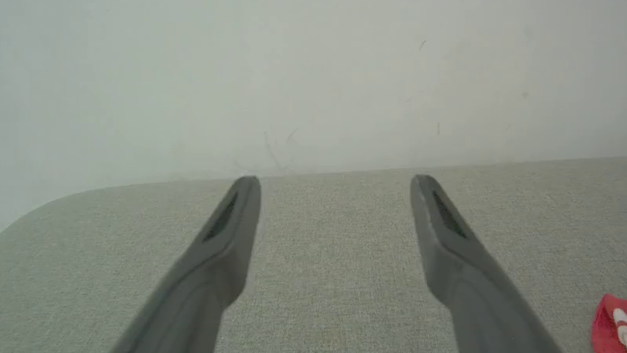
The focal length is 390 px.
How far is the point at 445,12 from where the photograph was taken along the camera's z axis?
0.47 metres

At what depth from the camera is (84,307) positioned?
0.31 m

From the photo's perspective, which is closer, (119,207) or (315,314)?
(315,314)

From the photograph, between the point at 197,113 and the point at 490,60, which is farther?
the point at 197,113

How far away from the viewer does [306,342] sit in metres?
0.25

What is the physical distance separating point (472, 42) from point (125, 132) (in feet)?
1.74

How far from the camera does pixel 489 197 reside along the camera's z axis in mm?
366

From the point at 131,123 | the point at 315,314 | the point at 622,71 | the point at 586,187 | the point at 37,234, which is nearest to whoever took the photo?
the point at 315,314

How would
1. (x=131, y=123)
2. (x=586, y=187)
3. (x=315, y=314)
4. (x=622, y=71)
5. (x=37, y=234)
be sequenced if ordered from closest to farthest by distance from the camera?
(x=315, y=314), (x=586, y=187), (x=37, y=234), (x=622, y=71), (x=131, y=123)

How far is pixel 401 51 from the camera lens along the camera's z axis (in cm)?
50.6

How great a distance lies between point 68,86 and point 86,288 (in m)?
0.38

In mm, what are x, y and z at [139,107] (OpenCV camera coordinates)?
(-259, -104, 591)

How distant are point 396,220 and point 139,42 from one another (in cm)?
42.8

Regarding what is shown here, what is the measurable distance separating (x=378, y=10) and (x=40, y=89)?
506 millimetres

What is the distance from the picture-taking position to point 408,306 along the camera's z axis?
262 millimetres

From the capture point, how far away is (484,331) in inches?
2.50

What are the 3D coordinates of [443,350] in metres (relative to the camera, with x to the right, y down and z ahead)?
(0.076, 0.101, 0.232)

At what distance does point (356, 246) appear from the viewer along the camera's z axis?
32.5 centimetres

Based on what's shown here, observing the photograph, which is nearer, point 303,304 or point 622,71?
point 303,304

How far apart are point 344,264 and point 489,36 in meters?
0.37

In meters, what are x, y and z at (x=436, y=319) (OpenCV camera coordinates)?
(0.078, 0.090, 0.250)

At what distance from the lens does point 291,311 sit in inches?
10.84

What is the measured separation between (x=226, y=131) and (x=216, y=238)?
0.54 m
